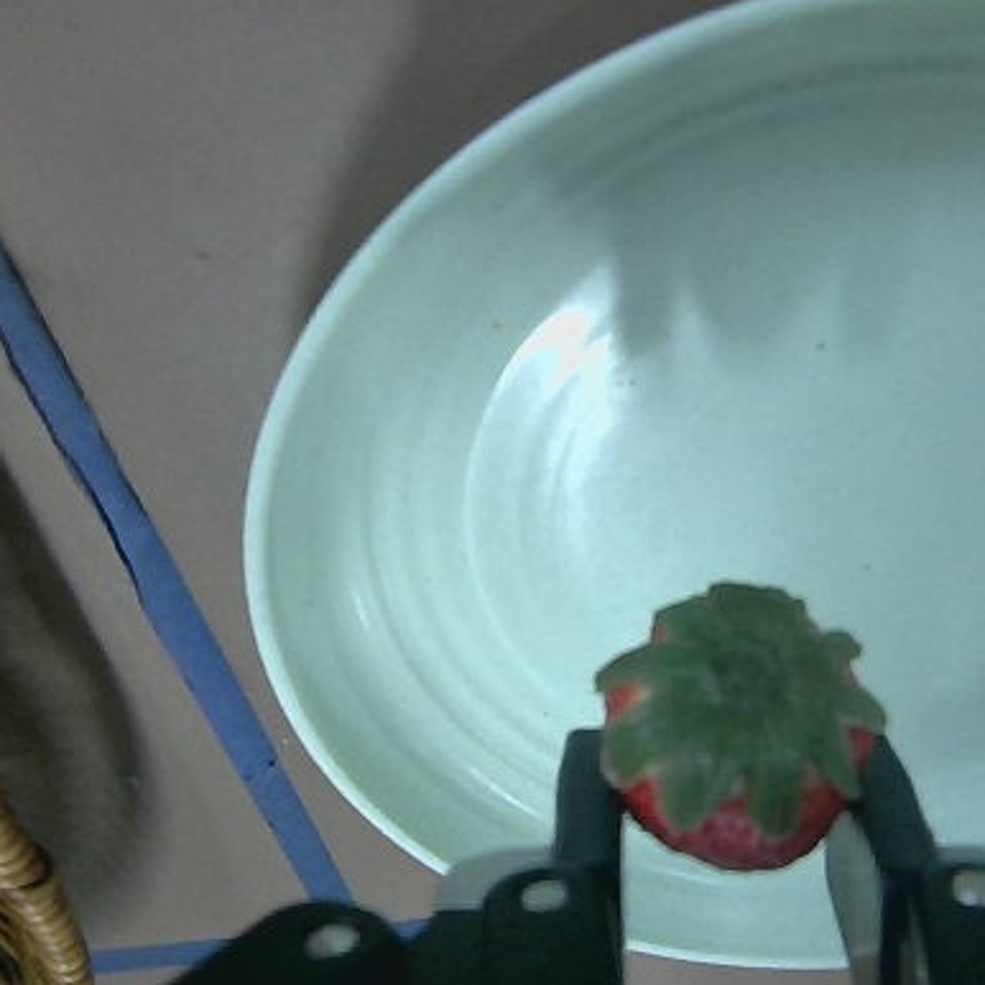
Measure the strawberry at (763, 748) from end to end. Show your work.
True size: about 3.0 cm
Opposite edges: (652, 636), (834, 819)
Size in the image = sqrt((834 - 652)^2 + (819 - 636)^2) = 258 px
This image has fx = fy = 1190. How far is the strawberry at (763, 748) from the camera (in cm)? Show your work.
Depth = focal length * true size / size in the image = 1190 * 3.0 / 258 = 13.8 cm
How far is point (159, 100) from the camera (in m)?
0.16
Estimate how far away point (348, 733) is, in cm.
20.5
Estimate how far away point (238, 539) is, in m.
0.21
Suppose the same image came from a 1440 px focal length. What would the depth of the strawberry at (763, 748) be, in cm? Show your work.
Depth = focal length * true size / size in the image = 1440 * 3.0 / 258 = 16.7 cm
